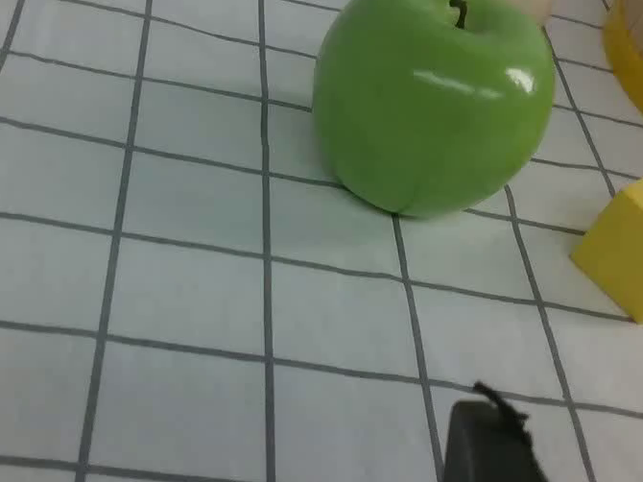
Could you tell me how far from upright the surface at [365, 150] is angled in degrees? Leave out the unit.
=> 9
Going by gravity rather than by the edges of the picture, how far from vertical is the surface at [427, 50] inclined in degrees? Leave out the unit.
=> 46
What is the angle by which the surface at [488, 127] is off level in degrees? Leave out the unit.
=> 72
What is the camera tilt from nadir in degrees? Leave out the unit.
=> 47
